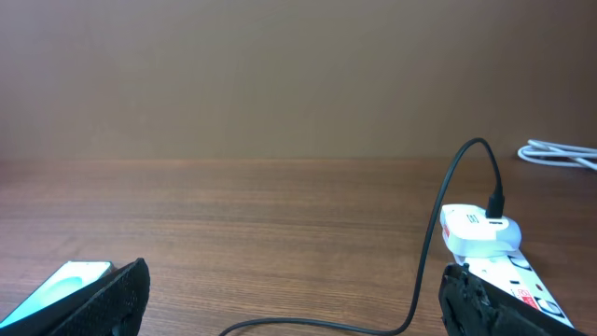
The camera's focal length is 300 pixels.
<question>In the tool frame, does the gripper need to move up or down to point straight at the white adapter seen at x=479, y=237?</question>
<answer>down</answer>
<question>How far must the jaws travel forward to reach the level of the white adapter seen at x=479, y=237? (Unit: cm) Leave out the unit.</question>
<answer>17.4</answer>
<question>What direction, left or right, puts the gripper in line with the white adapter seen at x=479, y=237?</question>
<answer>right</answer>
